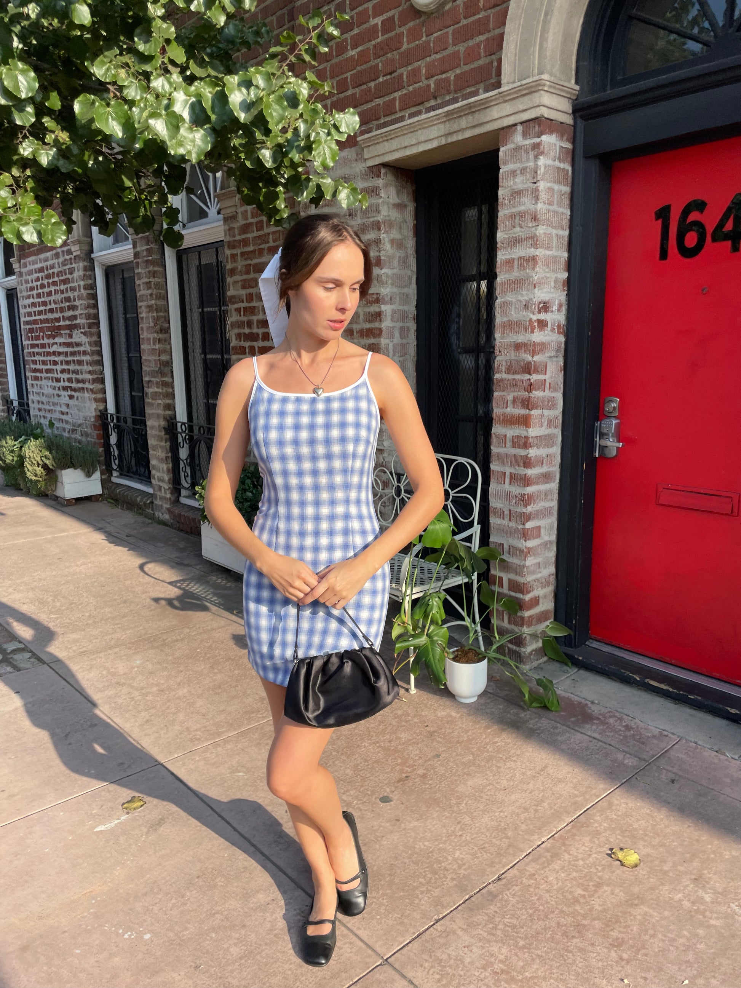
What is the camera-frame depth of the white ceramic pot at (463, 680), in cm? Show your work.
Edges: (466, 663), (466, 703)
True span across the view ≈ 17.9 cm
Span in the image = 703 - 663 = 40 px
Focal length ≈ 740 px
Distance from the camera = focal length × true span / span in the image = 740 × 17.9 / 40 = 331.1 cm
